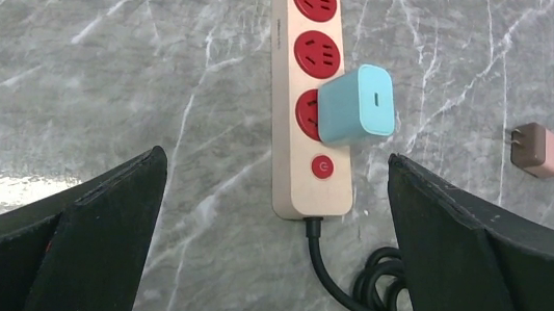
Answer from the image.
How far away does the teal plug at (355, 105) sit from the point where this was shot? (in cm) ~23.6 centimetres
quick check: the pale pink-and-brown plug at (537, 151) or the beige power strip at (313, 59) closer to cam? the beige power strip
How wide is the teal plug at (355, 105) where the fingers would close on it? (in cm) ~4.8 centimetres
